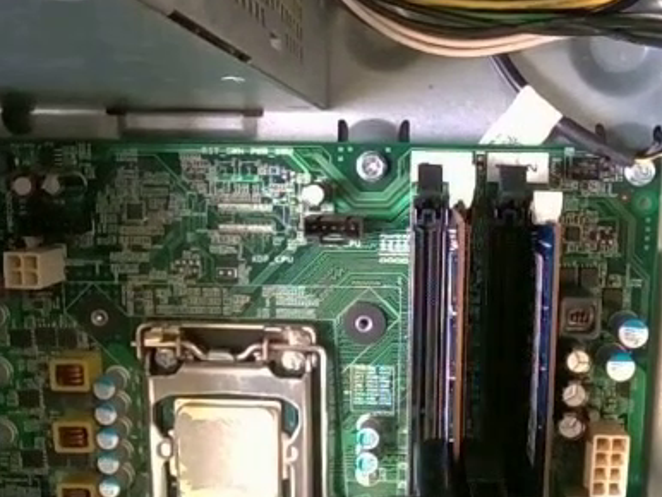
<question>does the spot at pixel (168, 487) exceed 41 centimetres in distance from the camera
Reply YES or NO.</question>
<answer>NO.</answer>
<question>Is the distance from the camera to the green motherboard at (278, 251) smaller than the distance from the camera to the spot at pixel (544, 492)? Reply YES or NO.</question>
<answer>NO.</answer>
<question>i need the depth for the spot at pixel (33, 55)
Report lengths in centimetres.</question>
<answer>Approximately 9.9 centimetres.</answer>
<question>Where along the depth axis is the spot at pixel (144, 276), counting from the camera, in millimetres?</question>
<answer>Approximately 195 millimetres.</answer>
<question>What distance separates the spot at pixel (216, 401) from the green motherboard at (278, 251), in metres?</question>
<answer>Approximately 0.046 metres.</answer>
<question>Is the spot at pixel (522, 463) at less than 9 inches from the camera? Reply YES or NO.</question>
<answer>YES.</answer>
